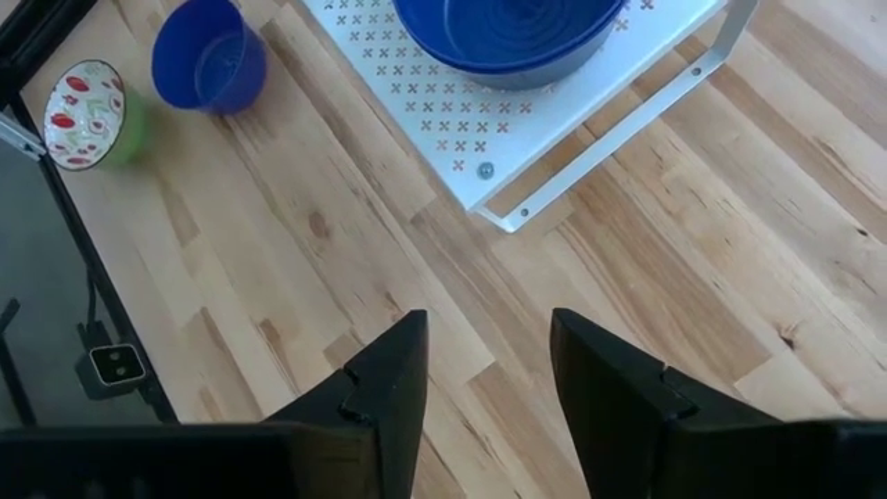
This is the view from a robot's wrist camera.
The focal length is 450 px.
To center the blue mini bowl @ (516, 42) on the tool axis, the gripper moves 2 cm right and 8 cm up.
The along-axis distance from the fingertips to the blue mini bowl @ (516, 42) works out to 17 cm.
